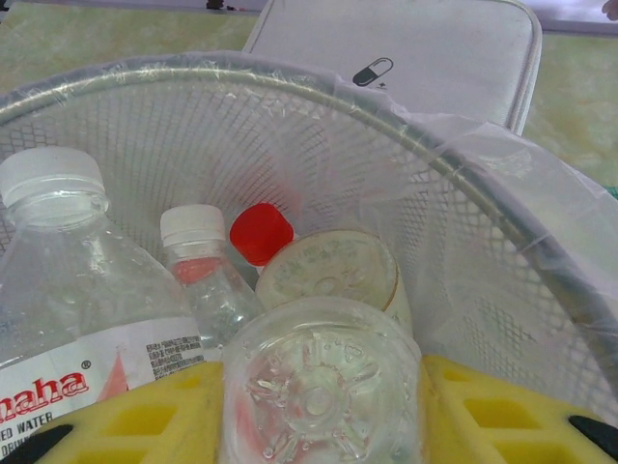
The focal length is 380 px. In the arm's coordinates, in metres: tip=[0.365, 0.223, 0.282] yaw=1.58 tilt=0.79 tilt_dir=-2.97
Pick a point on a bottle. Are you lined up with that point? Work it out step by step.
Bottle: pixel (183, 229)
Spot straight below the gripper: (368, 369)
Offset right in the picture: about -0.063 m
Offset up in the picture: about 0.060 m
Picture right, in the arm's axes = (cos(yaw), sin(yaw)) = (cos(1.58), sin(1.58)) = (-0.009, 1.000)
Picture up, in the arm's axes = (-sin(yaw), cos(yaw)) = (-1.000, -0.009)
Move = offset right * picture right + offset up * picture up = -0.063 * (-0.009, 1.000) + 0.060 * (-1.000, -0.009) = (-0.059, -0.064) m
Goal = tip + move = (0.365, 0.223) + (-0.059, -0.064) = (0.306, 0.159) m
Distance to move = sqrt((-0.059)^2 + (-0.064)^2) = 0.087 m
Lined up (within 0.02 m)? 0.087 >= 0.02, so no
